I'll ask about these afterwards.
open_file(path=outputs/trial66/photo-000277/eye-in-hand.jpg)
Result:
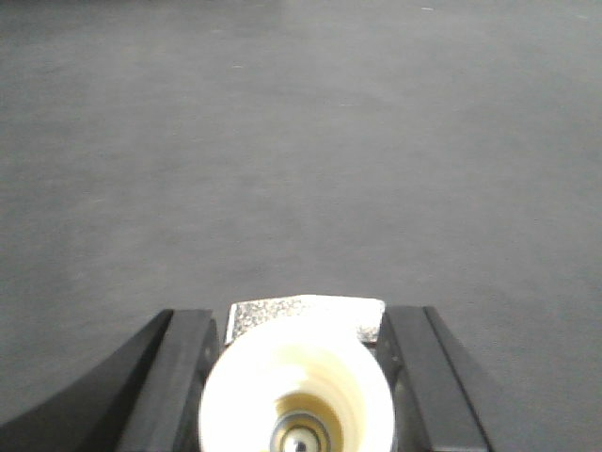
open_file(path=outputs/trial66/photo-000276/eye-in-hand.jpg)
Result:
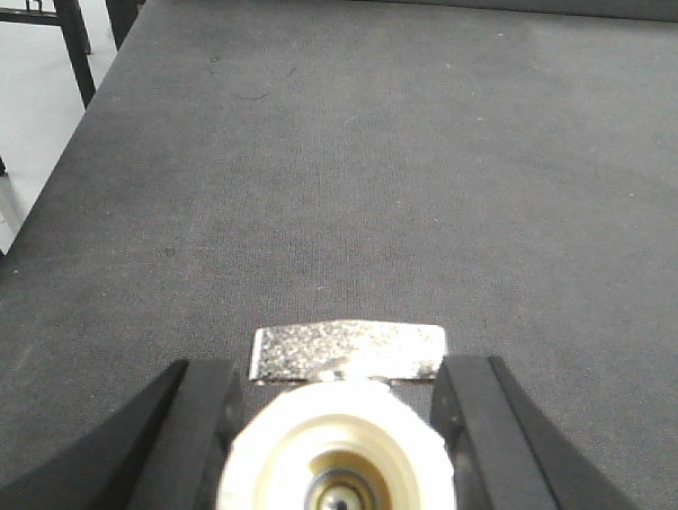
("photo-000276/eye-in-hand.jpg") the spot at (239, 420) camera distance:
11.2 cm.
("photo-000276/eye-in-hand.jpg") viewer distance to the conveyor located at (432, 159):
56.2 cm.
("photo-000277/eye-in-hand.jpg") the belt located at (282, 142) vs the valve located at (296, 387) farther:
The belt.
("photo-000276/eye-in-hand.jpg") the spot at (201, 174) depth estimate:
52.4 cm.
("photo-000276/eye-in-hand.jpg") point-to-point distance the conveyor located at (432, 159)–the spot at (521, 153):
9.6 cm.
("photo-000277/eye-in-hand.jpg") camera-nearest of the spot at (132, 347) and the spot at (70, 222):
The spot at (132, 347).
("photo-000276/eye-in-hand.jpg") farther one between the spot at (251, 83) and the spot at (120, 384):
The spot at (251, 83).
